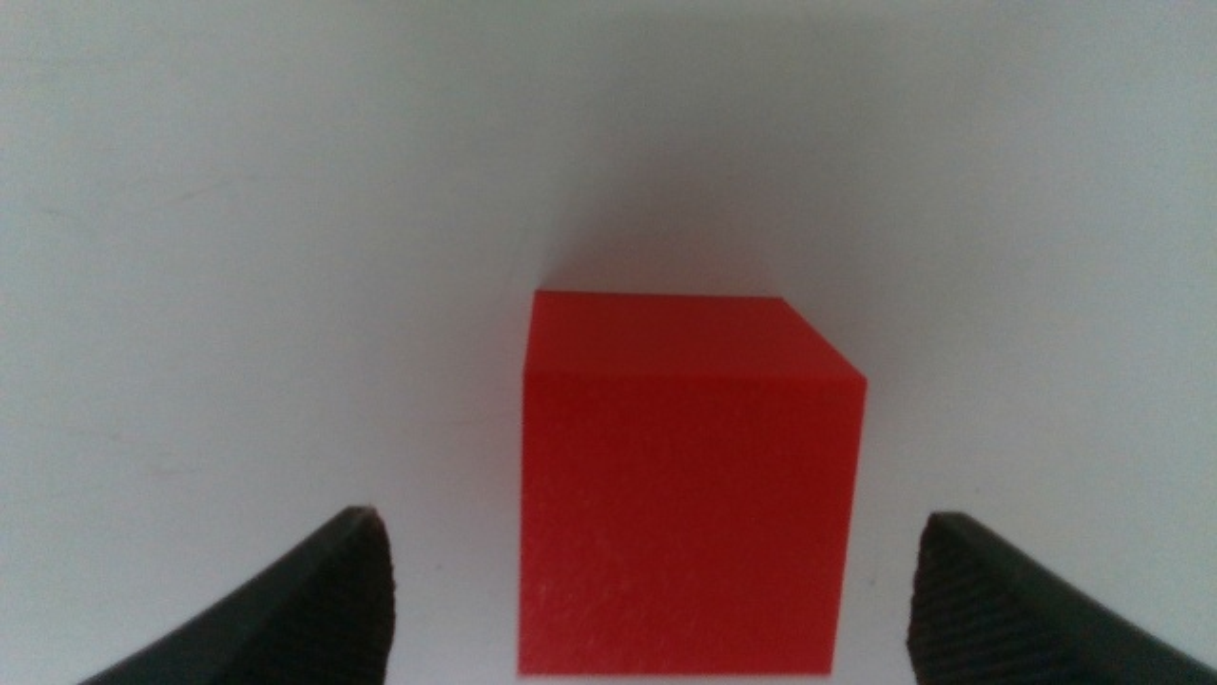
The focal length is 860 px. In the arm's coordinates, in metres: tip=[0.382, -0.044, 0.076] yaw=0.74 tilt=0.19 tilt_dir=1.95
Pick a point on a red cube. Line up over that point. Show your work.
Red cube: pixel (687, 484)
Where the gripper would land: (647, 573)
Error right in the image: about 0.005 m
Error up in the image: about 0.013 m
Image right, in the arm's axes = (cos(yaw), sin(yaw)) = (cos(0.74), sin(0.74)) = (0.738, 0.674)
Image up, in the arm's axes = (-sin(yaw), cos(yaw)) = (-0.674, 0.738)
Move = error right * image right + error up * image up = 0.005 * (0.738, 0.674) + 0.013 * (-0.674, 0.738) = (-0.005, 0.013) m
Target = tip + move = (0.382, -0.044) + (-0.005, 0.013) = (0.377, -0.031) m
Distance to move = sqrt((-0.005)^2 + 0.013^2) = 0.014 m
Already lined up (within 0.02 m)? 0.014 < 0.02, so yes
